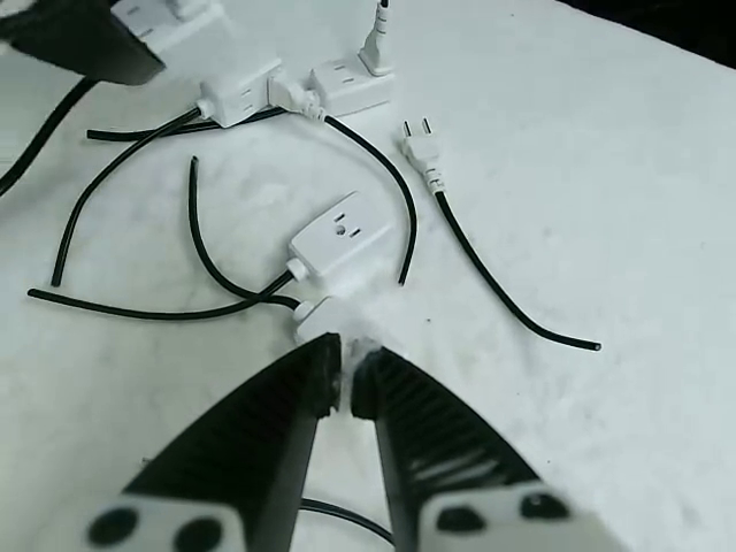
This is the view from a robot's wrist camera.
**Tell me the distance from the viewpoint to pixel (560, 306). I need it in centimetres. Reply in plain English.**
Depth: 27.5 centimeters.

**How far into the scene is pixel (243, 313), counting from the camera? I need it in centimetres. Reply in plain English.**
About 25.8 centimeters from the camera.

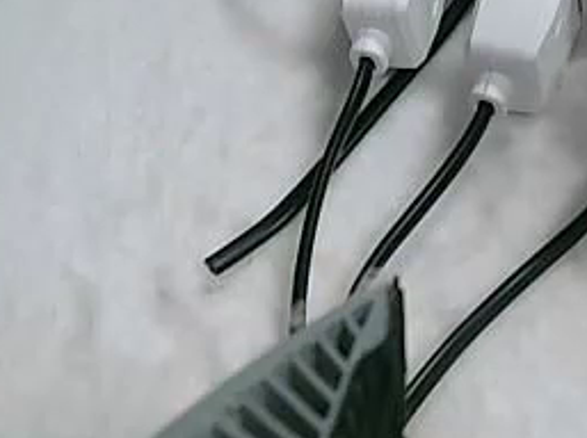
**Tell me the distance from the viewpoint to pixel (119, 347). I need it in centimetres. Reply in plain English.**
Depth: 26.6 centimeters.

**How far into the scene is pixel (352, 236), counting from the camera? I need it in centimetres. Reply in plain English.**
About 25.9 centimeters from the camera.

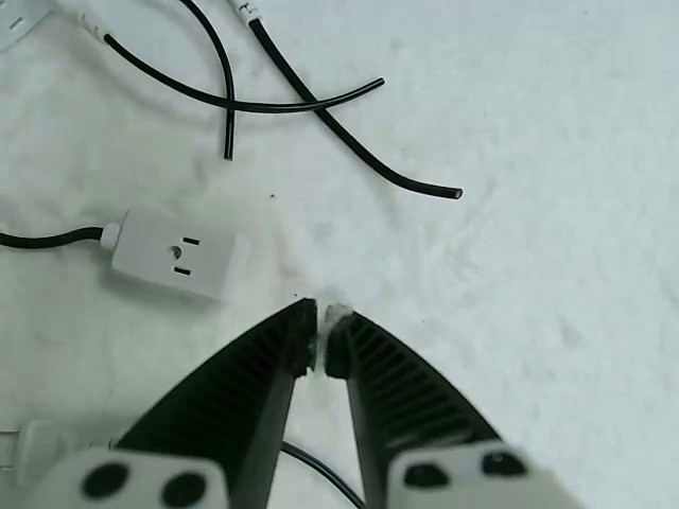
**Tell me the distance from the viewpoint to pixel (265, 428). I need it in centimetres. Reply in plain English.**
Depth: 9.5 centimeters.

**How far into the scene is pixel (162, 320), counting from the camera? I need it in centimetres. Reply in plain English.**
About 19.9 centimeters from the camera.

